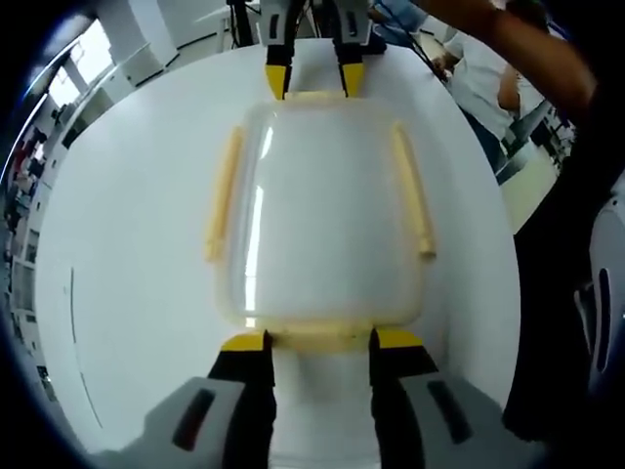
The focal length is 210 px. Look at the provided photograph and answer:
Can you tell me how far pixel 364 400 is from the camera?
103mm

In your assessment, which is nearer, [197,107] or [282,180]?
[282,180]

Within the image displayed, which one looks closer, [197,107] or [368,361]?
[368,361]

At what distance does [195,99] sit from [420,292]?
0.340 meters

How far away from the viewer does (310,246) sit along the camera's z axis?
5.34 inches

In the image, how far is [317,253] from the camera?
0.440 ft

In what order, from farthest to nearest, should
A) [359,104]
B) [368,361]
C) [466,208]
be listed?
1. [359,104]
2. [466,208]
3. [368,361]

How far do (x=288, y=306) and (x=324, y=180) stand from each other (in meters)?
0.093

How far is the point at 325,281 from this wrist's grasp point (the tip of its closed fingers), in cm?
2.2

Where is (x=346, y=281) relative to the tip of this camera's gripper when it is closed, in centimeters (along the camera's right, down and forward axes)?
(2.1, -2.0, 0.4)

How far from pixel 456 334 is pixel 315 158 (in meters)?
0.176

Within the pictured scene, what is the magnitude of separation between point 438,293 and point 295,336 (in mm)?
102

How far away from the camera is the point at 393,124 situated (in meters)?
0.171

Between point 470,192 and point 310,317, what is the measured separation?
0.566 ft

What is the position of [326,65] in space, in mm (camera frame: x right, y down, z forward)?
(13, -231, 212)

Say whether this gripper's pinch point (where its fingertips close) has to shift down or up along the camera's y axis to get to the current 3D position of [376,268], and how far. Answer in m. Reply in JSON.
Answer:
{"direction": "up", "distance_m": 0.028}

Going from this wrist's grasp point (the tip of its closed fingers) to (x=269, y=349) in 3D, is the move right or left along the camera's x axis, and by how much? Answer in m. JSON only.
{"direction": "left", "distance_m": 0.021}

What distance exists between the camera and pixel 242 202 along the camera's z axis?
0.147 m

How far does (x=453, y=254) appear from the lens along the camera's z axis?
0.132 metres

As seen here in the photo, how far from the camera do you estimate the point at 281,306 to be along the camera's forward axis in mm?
124

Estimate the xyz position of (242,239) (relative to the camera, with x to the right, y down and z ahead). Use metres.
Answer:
(-0.052, 0.004, 0.138)

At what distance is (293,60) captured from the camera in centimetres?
22.2

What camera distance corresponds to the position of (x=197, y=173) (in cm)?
15.9

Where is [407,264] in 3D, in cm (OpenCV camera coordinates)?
(6.2, 2.0, 13.0)

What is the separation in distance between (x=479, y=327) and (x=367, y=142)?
0.184 m

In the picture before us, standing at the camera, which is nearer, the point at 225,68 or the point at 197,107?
the point at 197,107

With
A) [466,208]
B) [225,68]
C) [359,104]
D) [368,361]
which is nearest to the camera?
[368,361]
